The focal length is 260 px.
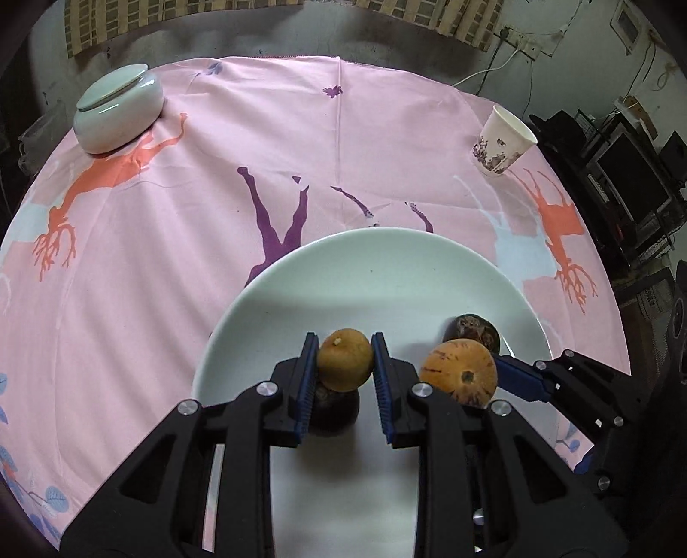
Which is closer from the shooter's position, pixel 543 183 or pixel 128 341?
pixel 128 341

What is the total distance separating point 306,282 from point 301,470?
0.381ft

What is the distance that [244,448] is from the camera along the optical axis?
5.1 cm

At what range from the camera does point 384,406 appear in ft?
0.26

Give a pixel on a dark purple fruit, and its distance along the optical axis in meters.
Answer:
(337, 414), 0.124 meters

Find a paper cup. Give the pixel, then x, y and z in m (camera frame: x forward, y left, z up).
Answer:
(503, 142), at (0.248, -0.193, 0.157)

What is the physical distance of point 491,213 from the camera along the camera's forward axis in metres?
0.26

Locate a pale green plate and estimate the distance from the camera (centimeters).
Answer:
[387, 266], 17.7 centimeters

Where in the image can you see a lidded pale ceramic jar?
(118, 107)

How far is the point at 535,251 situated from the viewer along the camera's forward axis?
0.25m

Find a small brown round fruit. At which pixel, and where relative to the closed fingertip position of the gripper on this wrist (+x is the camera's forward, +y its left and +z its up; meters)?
[345,359], offset (-0.027, -0.001, -0.001)

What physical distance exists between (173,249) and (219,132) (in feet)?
0.49

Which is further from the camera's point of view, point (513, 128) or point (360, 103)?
point (360, 103)

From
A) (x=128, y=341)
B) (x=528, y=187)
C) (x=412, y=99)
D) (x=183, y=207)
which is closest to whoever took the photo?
(x=128, y=341)

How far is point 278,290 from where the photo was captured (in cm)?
14.6

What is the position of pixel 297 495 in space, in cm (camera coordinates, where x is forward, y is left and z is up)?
(11.3, 2.7, -13.2)

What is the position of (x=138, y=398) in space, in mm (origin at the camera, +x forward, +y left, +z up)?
(120, 136, -83)

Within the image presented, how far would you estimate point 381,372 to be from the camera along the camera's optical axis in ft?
0.30

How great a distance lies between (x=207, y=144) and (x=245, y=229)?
0.12 m

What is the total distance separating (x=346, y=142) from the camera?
0.27m

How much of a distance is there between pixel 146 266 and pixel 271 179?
0.414 ft

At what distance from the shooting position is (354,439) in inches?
5.38
